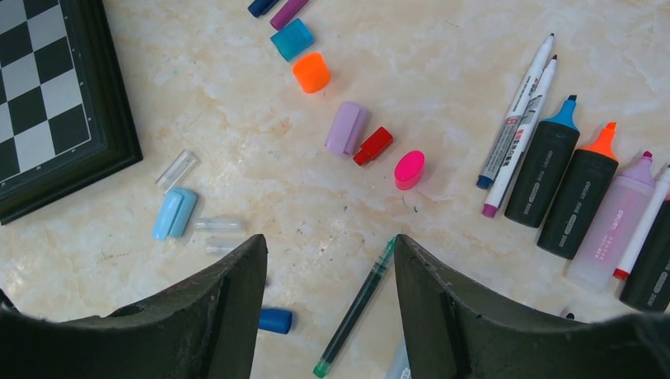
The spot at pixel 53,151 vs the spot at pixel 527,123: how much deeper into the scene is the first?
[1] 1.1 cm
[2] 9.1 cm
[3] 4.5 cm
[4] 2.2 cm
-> [3]
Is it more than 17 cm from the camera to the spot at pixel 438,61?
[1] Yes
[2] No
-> [1]
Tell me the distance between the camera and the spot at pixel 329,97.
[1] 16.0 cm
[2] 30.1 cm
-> [2]
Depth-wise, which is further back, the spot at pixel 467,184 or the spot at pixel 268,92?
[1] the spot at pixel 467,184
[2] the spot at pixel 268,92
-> [2]
